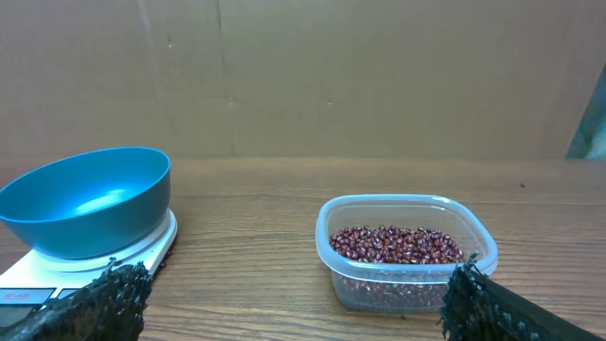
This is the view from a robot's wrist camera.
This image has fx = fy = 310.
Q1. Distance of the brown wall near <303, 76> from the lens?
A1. 56.4cm

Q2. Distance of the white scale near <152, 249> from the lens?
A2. 34.7cm

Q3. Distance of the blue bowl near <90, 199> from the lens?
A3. 40.0cm

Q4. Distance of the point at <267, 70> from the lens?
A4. 56.3cm

